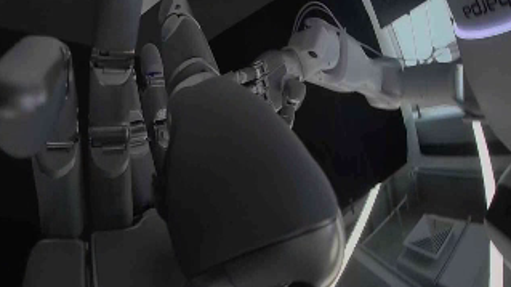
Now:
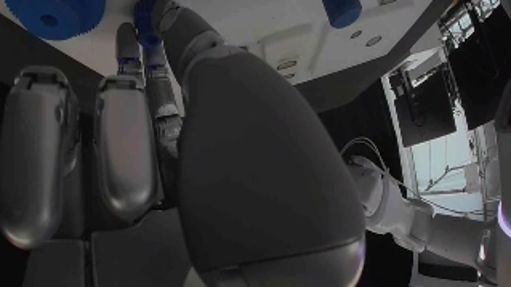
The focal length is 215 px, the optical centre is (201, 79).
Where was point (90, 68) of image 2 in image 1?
out of view
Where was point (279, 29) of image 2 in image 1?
out of view
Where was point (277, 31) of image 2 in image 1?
out of view
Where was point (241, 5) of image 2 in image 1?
out of view
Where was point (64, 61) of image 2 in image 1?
out of view
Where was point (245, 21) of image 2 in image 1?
out of view
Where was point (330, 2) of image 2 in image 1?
out of view
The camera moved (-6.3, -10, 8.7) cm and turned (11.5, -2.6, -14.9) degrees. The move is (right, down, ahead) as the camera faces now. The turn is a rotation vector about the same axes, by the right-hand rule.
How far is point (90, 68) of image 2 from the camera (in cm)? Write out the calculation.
Match in image 1: out of view, so can't triangulate
Estimated depth ≈ 19.0 cm
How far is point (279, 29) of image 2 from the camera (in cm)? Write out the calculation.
Match in image 1: out of view, so can't triangulate
Estimated depth ≈ 18.4 cm
